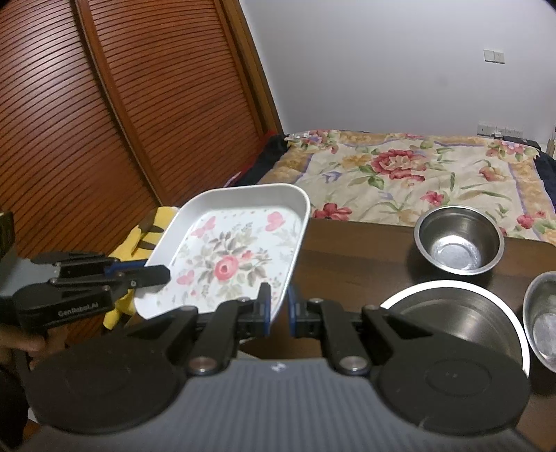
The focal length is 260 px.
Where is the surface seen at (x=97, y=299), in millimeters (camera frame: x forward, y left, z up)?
(138, 128, -49)

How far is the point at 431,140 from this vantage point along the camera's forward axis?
1021 mm

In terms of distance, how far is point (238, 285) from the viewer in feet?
0.535

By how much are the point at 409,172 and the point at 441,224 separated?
701mm

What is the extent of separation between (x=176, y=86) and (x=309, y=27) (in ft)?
4.244

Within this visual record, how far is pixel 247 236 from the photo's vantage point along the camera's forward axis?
187mm

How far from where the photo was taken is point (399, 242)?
0.315 metres

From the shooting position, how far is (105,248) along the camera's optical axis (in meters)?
0.698

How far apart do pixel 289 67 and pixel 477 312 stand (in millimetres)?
2106

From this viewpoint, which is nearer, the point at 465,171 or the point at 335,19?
the point at 465,171

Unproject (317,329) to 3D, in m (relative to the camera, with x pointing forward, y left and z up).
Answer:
(0.091, -0.014, -0.039)

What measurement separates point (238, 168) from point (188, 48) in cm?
62.0

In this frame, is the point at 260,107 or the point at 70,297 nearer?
the point at 70,297

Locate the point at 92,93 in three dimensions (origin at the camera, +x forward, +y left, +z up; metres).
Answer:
(0.563, 0.613, 0.441)

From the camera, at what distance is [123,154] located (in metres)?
0.719

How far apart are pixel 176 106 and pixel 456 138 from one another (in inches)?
49.90

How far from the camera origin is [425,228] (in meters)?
0.276

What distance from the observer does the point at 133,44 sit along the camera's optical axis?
61.5cm

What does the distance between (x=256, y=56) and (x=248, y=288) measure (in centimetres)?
217.3

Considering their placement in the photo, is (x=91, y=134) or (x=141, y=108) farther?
(x=141, y=108)

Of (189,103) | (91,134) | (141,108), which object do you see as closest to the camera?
(91,134)

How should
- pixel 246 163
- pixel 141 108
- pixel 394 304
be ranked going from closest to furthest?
pixel 394 304 → pixel 141 108 → pixel 246 163

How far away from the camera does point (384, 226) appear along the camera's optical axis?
34.6cm
